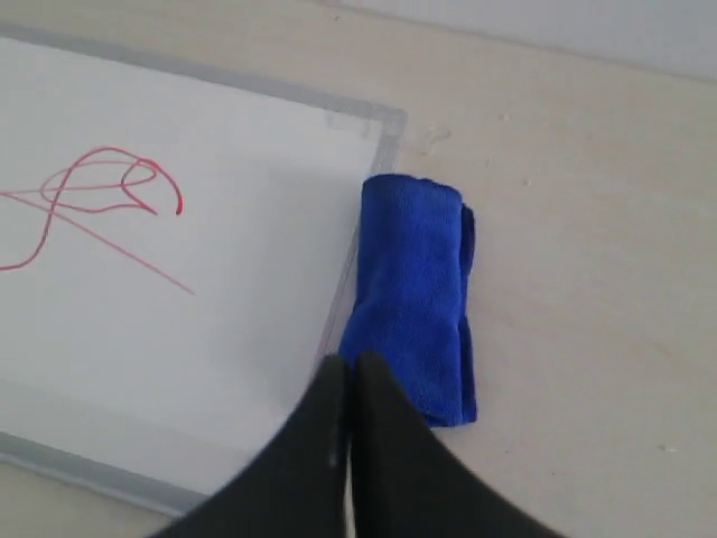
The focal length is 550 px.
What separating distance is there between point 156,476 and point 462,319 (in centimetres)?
19.1

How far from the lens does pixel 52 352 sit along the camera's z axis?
0.334 m

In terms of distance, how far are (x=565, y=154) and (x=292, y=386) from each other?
0.255 m

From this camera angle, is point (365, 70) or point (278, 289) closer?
point (278, 289)

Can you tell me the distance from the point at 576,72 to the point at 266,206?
0.270m

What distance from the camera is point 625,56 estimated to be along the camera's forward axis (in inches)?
17.18

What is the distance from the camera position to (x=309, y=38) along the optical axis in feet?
1.508

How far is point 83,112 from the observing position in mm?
419

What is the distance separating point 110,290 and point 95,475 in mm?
109

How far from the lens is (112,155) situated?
0.401 m

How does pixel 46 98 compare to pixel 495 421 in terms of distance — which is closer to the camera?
pixel 495 421

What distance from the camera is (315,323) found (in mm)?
342

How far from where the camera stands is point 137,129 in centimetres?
41.2

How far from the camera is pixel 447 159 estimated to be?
1.323 feet

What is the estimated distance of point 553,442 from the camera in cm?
31.4

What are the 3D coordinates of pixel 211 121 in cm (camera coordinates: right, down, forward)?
(-10.9, -9.3, 41.5)

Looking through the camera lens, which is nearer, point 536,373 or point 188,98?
point 536,373

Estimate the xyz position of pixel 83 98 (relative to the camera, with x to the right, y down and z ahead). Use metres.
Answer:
(-0.209, -0.112, 0.426)

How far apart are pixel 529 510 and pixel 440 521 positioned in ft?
0.900

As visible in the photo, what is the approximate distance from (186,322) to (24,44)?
0.947 feet

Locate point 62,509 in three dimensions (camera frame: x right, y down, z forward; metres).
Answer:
(-0.158, 0.141, 0.298)
